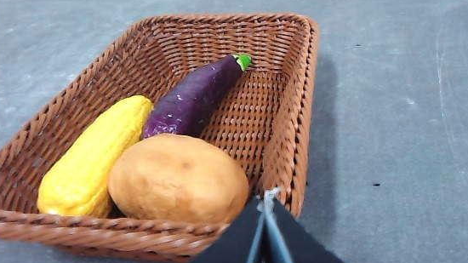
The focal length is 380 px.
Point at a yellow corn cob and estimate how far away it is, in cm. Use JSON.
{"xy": [93, 157], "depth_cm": 24.7}
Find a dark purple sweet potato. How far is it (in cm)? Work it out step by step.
Location: (195, 96)
Opposite edges: (176, 85), (214, 111)
Apparent size = √((214 − 176)² + (111 − 85)²) = 46 px
Real size ≈ 3.9 cm
Depth = focal length × real size / apparent size = 380 × 3.9 / 46 = 32.2 cm
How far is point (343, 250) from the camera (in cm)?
24.4
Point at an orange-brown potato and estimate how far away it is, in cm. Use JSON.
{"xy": [178, 179], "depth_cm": 20.7}
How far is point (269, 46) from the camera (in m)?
0.401
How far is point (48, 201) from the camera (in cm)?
22.4
